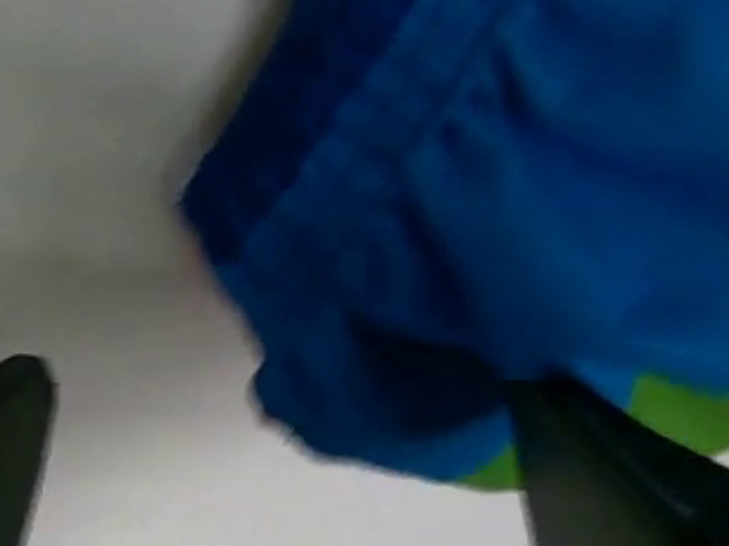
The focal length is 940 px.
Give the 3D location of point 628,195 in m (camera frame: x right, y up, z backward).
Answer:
(0.036, 0.011, -0.131)

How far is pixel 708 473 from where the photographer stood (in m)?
0.10

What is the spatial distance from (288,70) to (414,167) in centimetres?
2.2

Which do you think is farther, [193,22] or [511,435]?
[511,435]

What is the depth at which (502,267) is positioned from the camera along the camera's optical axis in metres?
0.13

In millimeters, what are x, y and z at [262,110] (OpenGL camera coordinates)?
(-15, 23, -132)

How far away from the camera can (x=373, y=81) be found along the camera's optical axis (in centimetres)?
12.1

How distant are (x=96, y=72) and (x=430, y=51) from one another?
0.149 ft

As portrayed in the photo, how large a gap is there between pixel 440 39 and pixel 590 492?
58 mm

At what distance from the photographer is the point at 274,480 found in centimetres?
21.9

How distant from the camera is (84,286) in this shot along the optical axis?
15.3 centimetres

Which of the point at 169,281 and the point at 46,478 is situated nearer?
the point at 169,281

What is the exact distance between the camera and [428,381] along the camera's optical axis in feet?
0.47

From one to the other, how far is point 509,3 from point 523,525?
20.7cm

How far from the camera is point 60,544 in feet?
0.68

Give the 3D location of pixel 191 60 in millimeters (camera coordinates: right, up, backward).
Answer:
(-24, 30, -130)

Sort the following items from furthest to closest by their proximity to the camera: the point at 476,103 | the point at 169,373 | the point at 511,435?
the point at 169,373
the point at 511,435
the point at 476,103

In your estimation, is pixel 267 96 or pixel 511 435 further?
pixel 511 435

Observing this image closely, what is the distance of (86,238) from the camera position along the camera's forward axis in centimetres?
14.6

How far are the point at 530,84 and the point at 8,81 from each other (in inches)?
2.73

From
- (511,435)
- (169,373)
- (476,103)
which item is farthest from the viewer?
(169,373)

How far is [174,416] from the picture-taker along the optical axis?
0.19m
